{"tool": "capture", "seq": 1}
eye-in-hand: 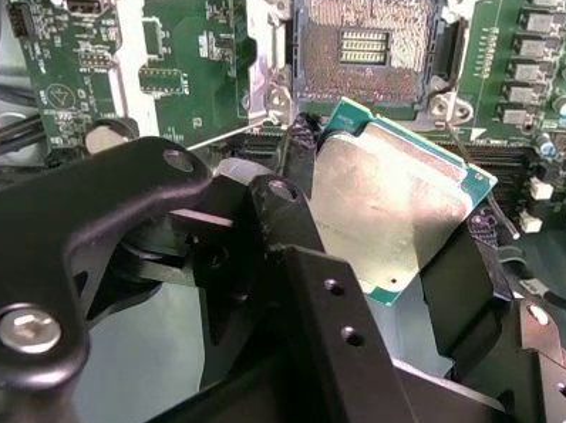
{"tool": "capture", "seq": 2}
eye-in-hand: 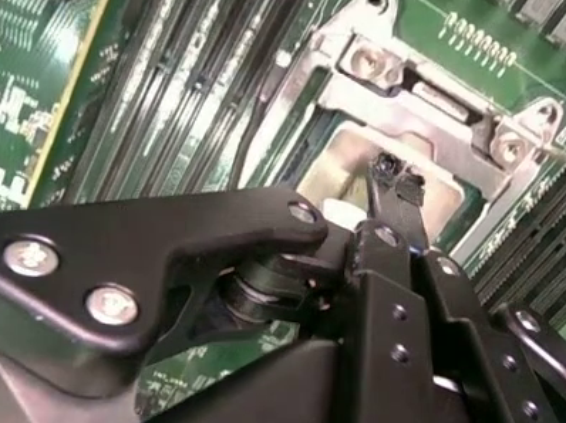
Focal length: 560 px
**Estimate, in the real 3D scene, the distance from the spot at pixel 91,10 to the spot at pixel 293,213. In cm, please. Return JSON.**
{"estimate_cm": 7.6}

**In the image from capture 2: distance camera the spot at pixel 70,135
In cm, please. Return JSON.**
{"estimate_cm": 13.7}

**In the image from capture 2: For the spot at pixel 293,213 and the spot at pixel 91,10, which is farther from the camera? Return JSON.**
{"estimate": "spot at pixel 91,10"}

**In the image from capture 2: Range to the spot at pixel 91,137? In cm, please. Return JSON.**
{"estimate_cm": 16.0}

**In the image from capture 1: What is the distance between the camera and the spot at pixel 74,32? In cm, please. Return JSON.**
{"estimate_cm": 24.3}

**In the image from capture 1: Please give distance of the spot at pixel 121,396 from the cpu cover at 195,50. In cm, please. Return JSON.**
{"estimate_cm": 14.0}

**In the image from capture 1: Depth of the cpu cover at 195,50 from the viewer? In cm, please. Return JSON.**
{"estimate_cm": 24.2}

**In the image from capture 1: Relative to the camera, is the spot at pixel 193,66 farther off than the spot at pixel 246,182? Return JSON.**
{"estimate": true}

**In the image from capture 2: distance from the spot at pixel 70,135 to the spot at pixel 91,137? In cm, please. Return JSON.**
{"estimate_cm": 2.2}

